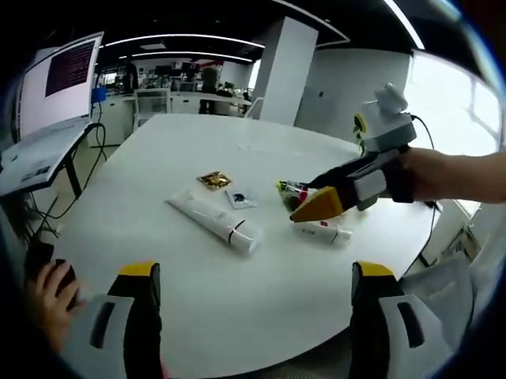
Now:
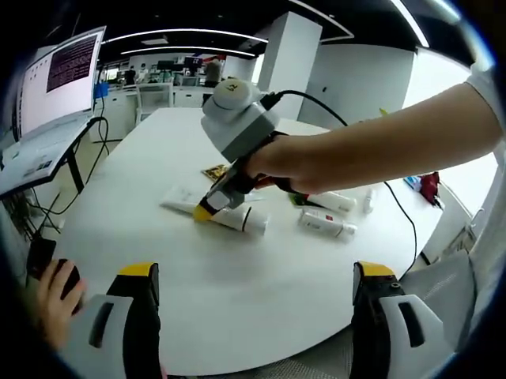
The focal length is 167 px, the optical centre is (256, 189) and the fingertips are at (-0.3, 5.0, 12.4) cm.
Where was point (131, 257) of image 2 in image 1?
[131, 259]
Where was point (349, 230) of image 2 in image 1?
[345, 235]
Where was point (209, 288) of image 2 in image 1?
[209, 292]
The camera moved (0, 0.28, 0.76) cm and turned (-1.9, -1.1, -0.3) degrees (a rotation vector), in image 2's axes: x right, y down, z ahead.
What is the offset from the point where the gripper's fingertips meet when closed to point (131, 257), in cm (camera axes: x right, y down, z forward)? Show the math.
In image 1: (131, 259)
Lens distortion: too large to triangulate
Depth: about 17.2 cm
Right of the camera: about -17.5 cm
Down from the camera: about 9.5 cm
Offset = (right, down, depth) - fingertips = (-17.5, 9.5, 17.2) - (-0.3, 5.0, 12.4) = (-17.2, 4.5, 4.8) cm
Between the fingers? no
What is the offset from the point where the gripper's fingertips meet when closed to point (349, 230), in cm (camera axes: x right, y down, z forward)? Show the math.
In image 1: (345, 235)
Lens distortion: too large to triangulate
Depth: about 27.8 cm
Right of the camera: about 18.0 cm
Down from the camera: about 7.9 cm
Offset = (right, down, depth) - fingertips = (18.0, 7.9, 27.8) - (-0.3, 5.0, 12.4) = (18.3, 2.9, 15.4) cm
Between the fingers? no
